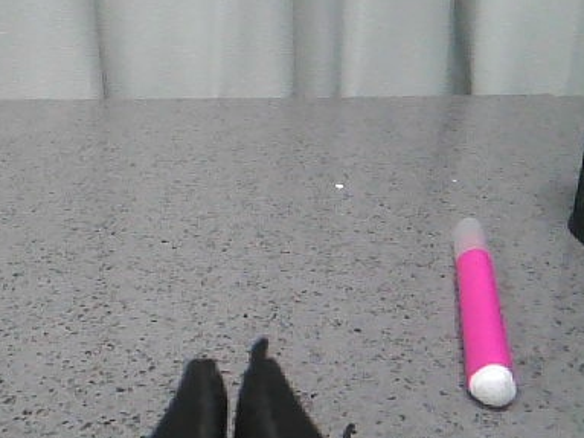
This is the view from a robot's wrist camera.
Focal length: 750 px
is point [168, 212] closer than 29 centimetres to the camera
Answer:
No.
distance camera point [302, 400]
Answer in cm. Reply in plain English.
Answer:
The depth is 26.3 centimetres.
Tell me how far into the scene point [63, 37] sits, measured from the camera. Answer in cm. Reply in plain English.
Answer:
58.2 centimetres or so.
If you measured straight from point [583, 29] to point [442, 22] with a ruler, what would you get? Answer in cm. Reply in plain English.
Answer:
About 11.4 centimetres, straight-line.
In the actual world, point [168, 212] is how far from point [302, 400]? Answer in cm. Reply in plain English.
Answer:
That's roughly 17.0 centimetres.
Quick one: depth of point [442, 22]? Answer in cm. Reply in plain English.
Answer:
63.5 centimetres or so.
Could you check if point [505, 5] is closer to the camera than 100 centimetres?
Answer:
Yes.
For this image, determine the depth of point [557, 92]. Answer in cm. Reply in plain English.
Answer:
Somewhere near 66.1 centimetres.
